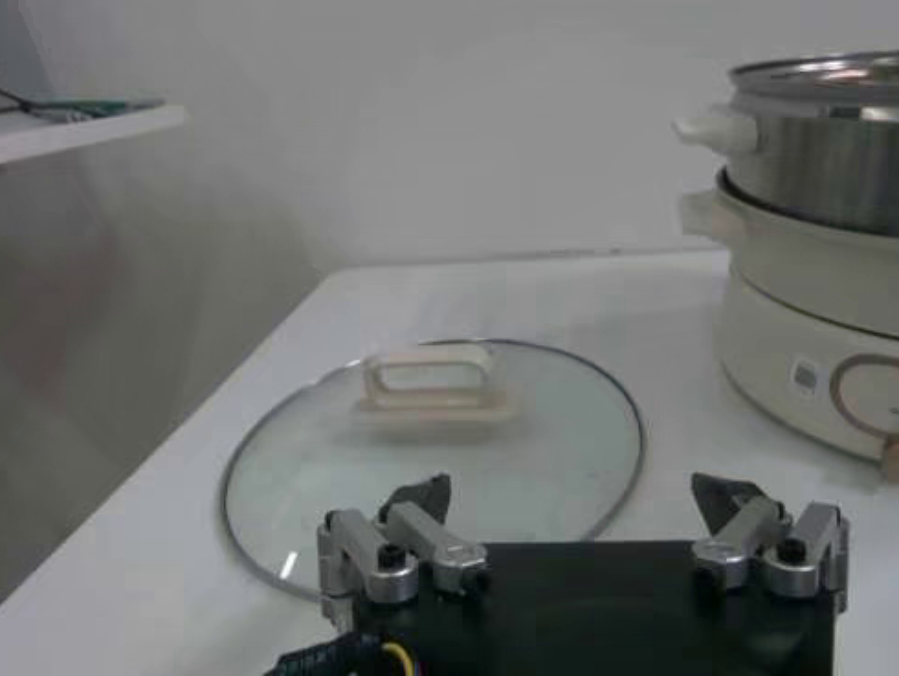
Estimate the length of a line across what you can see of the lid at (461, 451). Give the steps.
Physical size ≈ 28.1 cm
Endpoints: (222, 503), (638, 413)
Size in pixels = √((638 − 222)² + (503 − 413)²) = 426 px
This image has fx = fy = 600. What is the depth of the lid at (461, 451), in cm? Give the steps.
Distance from the camera = focal length × physical size / size in pixels = 600 × 28.1 / 426 = 39.6 cm
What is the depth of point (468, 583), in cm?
15.3
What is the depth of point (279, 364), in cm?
54.6
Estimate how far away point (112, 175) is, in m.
0.734
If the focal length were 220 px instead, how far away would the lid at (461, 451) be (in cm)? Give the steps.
Distance from the camera = focal length × physical size / size in pixels = 220 × 28.1 / 426 = 14.5 cm
